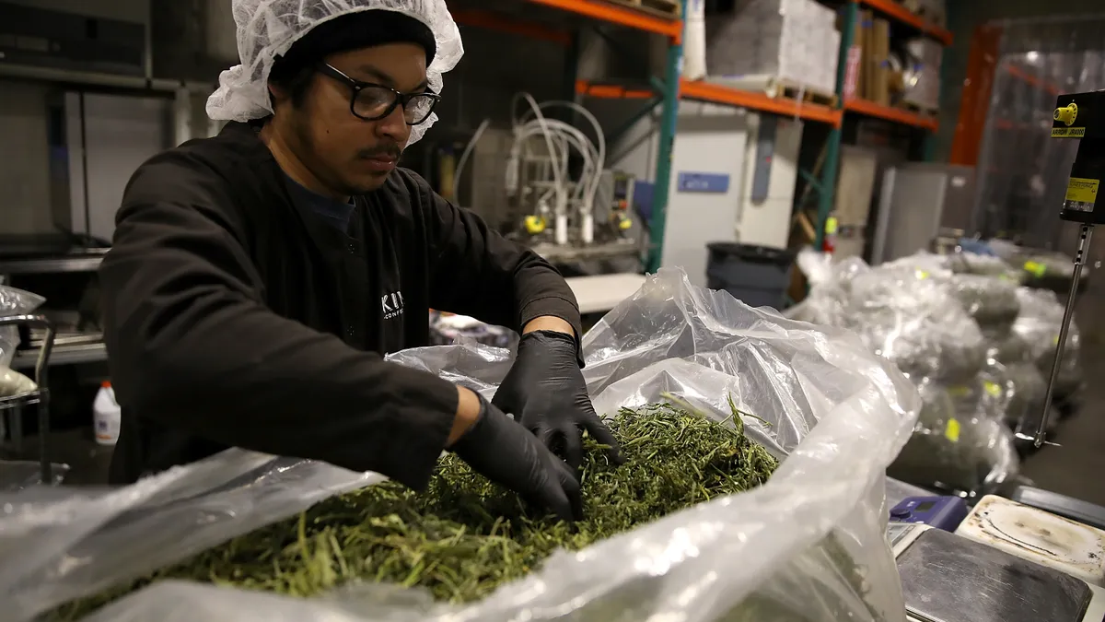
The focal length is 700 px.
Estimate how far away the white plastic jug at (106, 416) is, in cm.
256.8
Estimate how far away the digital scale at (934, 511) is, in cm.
126.4
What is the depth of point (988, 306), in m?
2.742
